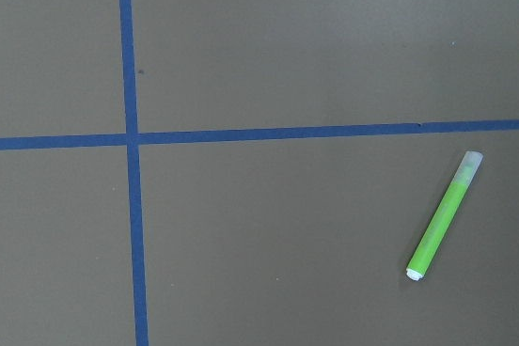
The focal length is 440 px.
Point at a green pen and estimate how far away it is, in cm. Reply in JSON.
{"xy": [431, 241], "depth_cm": 39.1}
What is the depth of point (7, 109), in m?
0.366
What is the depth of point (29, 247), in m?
0.360
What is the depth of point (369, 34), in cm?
41.6
